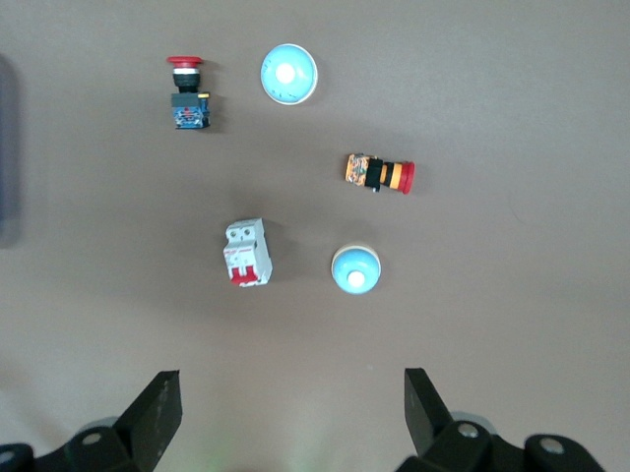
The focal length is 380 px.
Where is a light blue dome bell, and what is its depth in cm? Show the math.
Position in the image: (355, 269)
Opposite edges: (356, 244), (356, 293)
Size in the image = 293 - 244 = 49 px
True size ≈ 6.2 cm
Distance from the camera = focal length × true size / size in the image = 380 × 6.2 / 49 = 48.1 cm
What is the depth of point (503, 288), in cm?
49.6
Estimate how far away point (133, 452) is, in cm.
11.3
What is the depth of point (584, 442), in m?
0.562
